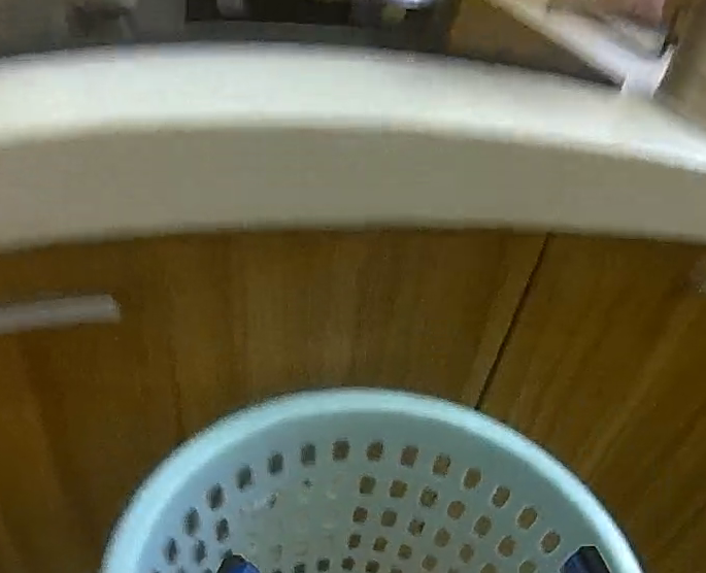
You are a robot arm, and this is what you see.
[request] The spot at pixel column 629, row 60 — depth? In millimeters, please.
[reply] 460 millimeters
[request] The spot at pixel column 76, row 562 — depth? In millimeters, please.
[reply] 413 millimeters
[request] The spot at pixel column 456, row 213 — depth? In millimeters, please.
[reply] 285 millimeters
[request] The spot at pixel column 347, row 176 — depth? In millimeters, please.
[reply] 259 millimeters
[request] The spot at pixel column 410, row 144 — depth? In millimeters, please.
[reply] 257 millimeters
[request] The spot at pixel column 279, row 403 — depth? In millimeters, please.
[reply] 336 millimeters
